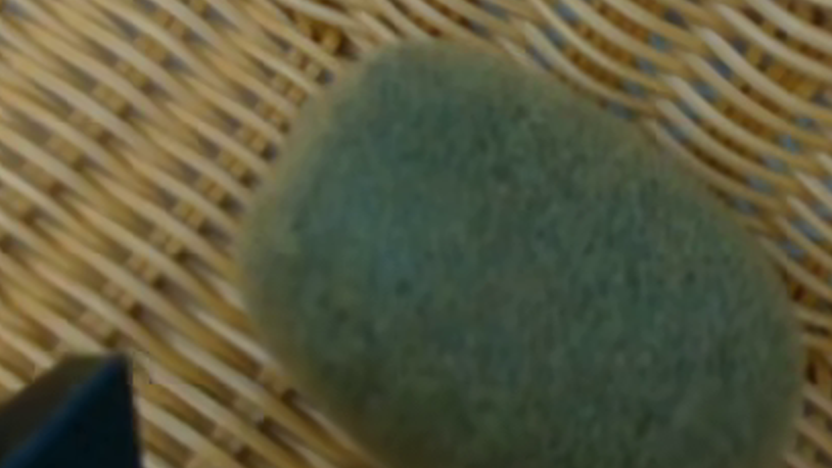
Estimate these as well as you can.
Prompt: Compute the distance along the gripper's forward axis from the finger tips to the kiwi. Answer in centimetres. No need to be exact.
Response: 3 cm.

